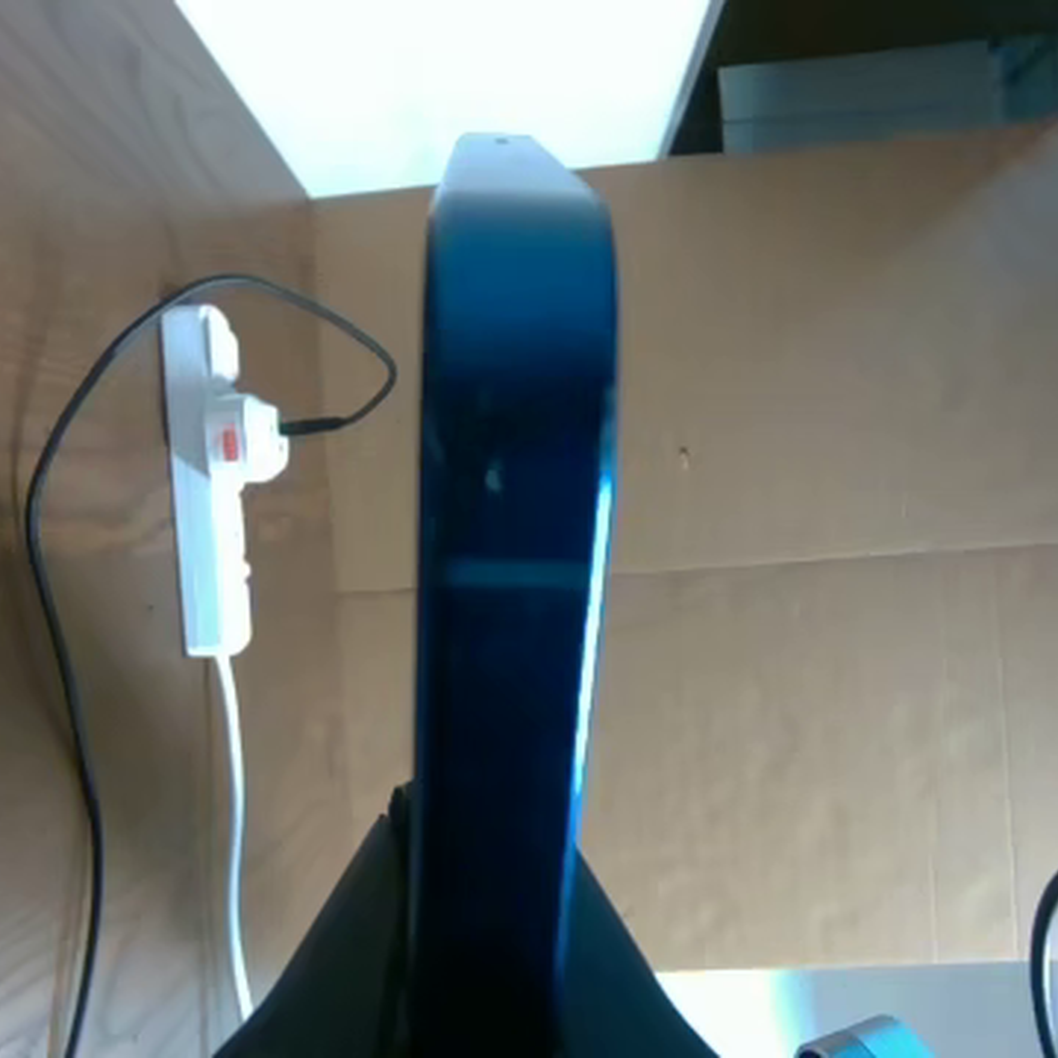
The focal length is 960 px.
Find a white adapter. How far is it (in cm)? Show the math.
Location: (224, 424)
Edges: (216, 310), (244, 643)
Apparent size = √((244 - 216)² + (643 - 310)²) = 334 px
Real size ≈ 20.3 cm
Depth = focal length · real size / apparent size = 960 · 20.3 / 334 = 58.3 cm
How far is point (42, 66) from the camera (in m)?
0.433
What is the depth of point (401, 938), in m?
0.072
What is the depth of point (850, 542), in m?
0.928
